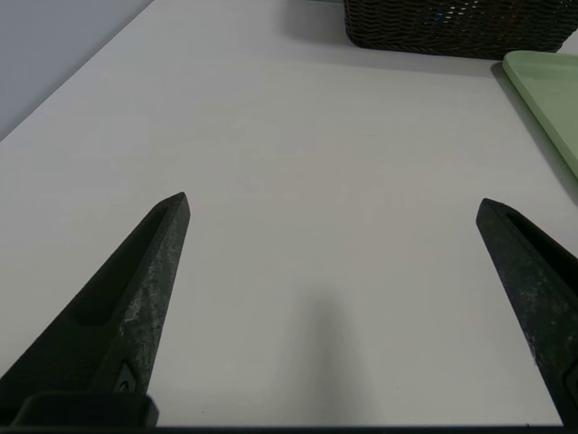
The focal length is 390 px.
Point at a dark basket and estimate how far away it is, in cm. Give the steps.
Location: (480, 29)
Edge pixels: (346, 29), (575, 29)
Size in pixels = 575 - 346 = 229 px
True size ~ 23.6 cm
Distance from the camera = focal length * true size / size in pixels = 390 * 23.6 / 229 = 40.2 cm
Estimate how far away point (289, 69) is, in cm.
39.4
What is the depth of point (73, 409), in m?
0.057
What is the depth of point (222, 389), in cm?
16.9
